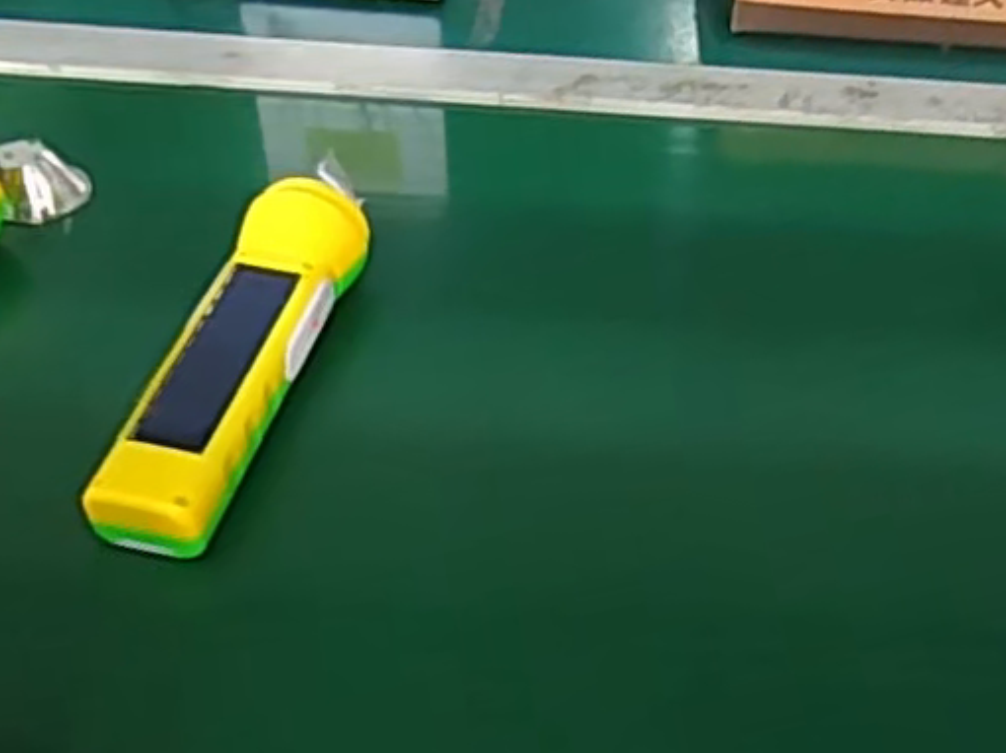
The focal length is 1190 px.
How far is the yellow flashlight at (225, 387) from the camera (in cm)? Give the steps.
Edges: (340, 177), (125, 548)
True size ≈ 16.8 cm
Size in pixels = √((340 − 125)² + (548 − 177)²) = 429 px
Distance from the camera = focal length × true size ÷ size in pixels = 1190 × 16.8 ÷ 429 = 46.6 cm
